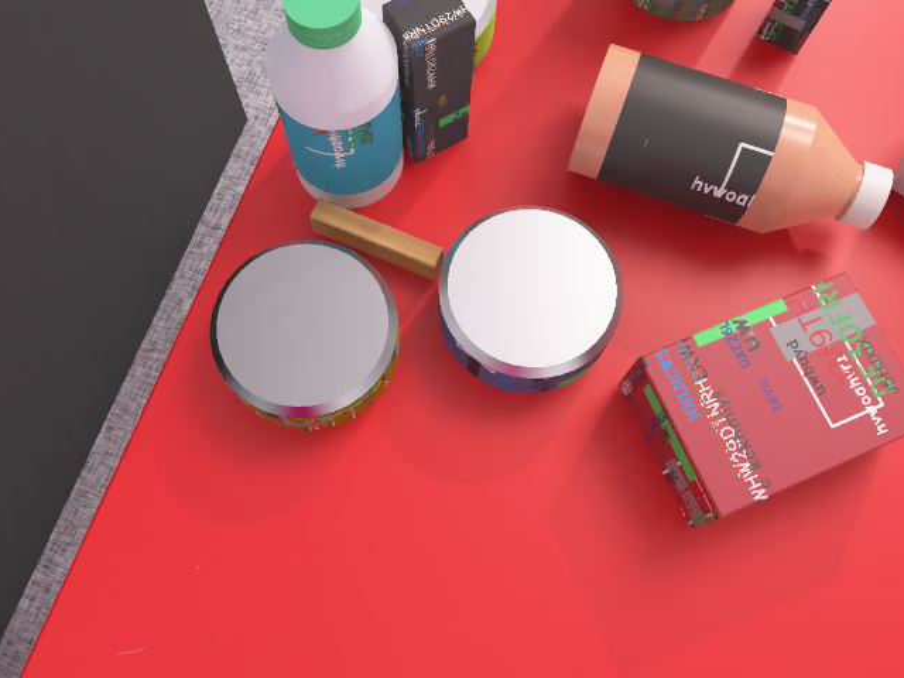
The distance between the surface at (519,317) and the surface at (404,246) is 69 mm.
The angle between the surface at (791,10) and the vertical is 0°.
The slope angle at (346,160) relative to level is 90°.
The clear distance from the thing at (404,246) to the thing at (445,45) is 44 mm.
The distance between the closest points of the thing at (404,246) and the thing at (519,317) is 4 mm.
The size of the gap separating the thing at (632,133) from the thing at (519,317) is 26 mm.
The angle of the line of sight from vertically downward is 18°.
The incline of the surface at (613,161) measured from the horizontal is 73°.
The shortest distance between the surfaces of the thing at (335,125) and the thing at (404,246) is 5 mm.
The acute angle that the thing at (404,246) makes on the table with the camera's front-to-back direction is 71°.
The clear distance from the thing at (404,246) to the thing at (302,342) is 12 mm.
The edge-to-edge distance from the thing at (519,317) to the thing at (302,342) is 20 mm.
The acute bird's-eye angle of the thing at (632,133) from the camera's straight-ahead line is 74°.
